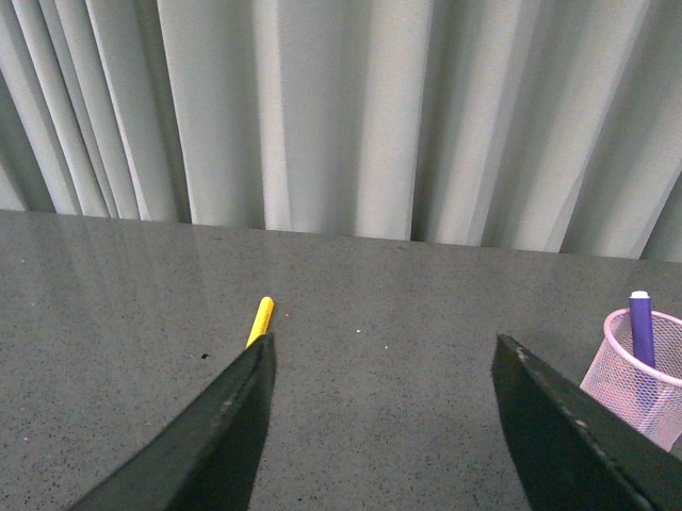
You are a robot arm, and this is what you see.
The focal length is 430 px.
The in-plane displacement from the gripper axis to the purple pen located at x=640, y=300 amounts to 25.0 centimeters right and 14.1 centimeters down.
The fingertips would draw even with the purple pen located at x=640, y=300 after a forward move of 22.0 centimeters.
